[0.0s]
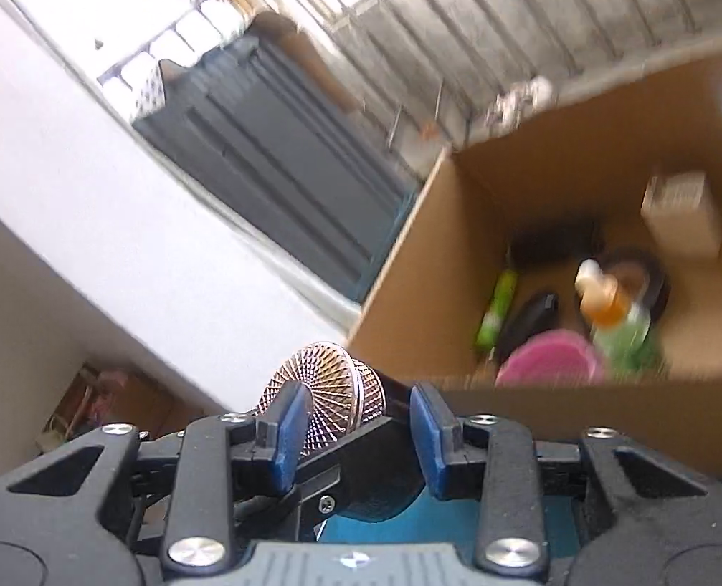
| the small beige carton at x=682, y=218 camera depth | 12.0 inches. |
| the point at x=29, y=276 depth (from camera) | 39.2 inches. |
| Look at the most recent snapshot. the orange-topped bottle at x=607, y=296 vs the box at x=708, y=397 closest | The box. |
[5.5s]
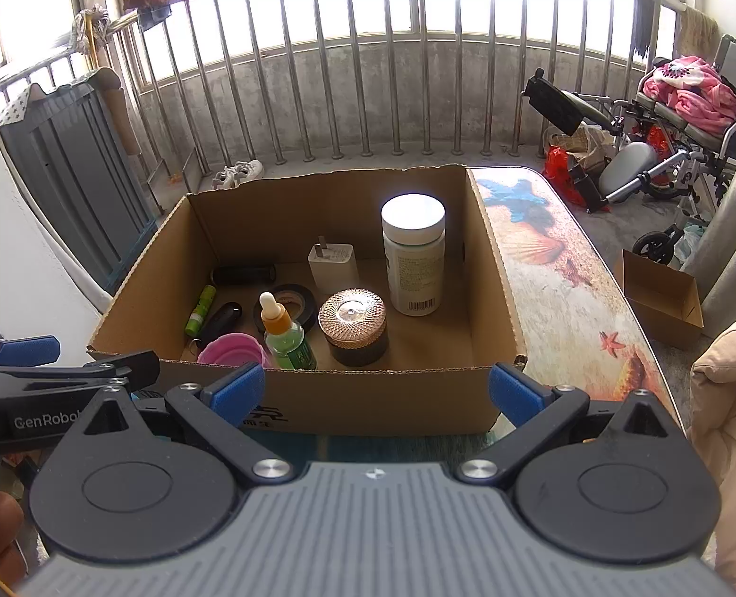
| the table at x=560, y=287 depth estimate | 14.2 inches. |
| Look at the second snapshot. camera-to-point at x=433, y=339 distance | 13.1 inches. |
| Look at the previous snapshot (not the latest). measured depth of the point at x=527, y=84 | 68.8 inches. |
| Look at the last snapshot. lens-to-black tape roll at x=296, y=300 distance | 14.5 inches. |
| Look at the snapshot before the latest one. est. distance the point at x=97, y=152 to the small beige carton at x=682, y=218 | 39.6 inches. |
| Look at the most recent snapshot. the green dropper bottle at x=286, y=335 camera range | 10.8 inches. |
